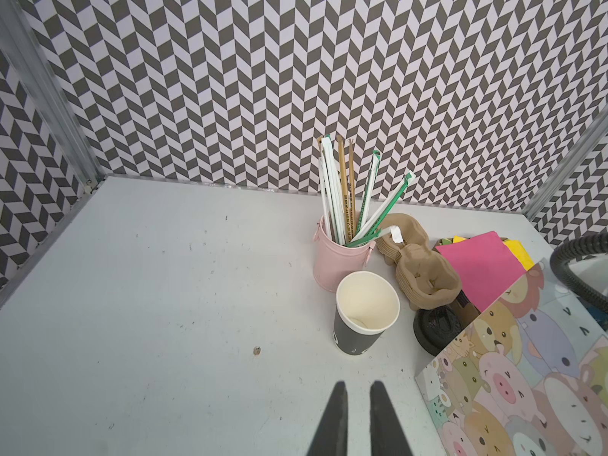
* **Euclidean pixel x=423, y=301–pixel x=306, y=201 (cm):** 35.9
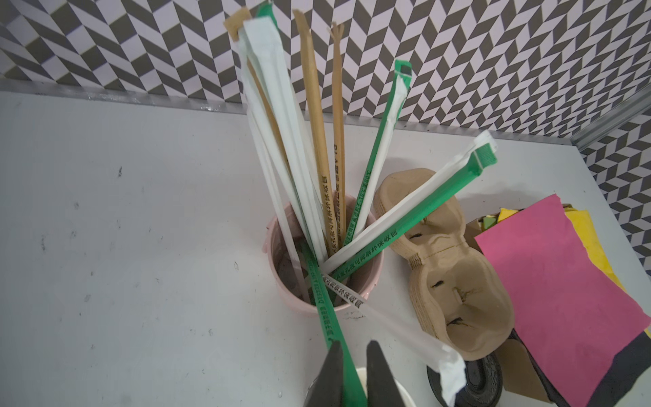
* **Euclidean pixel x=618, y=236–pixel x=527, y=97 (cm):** 33.6
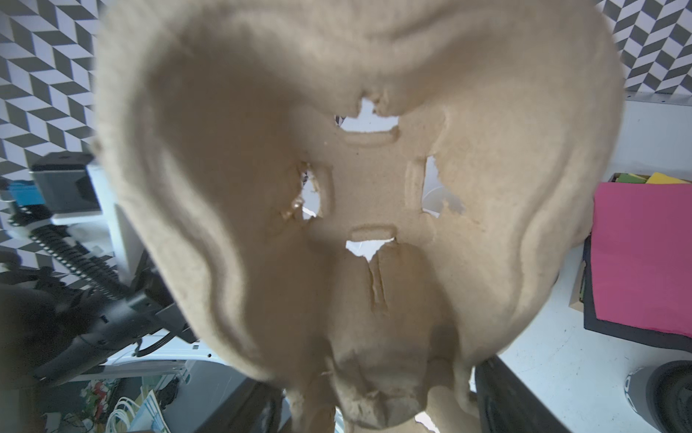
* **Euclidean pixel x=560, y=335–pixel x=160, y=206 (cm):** 51.2
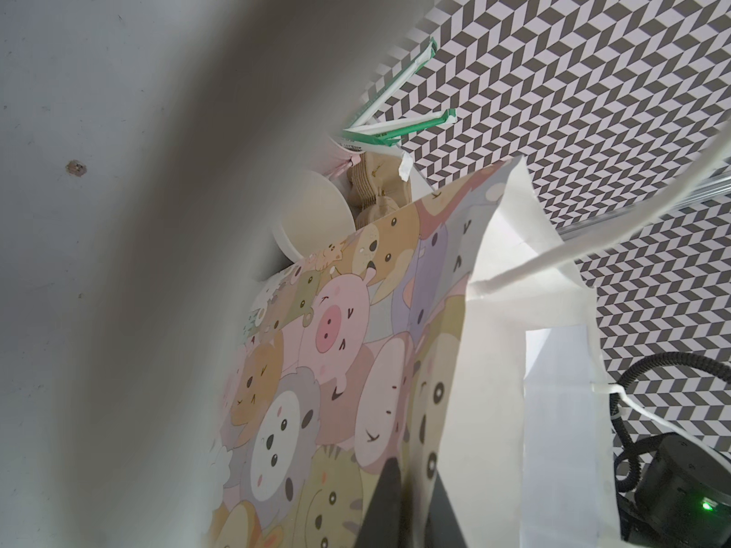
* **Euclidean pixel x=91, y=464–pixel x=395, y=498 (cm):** 26.5
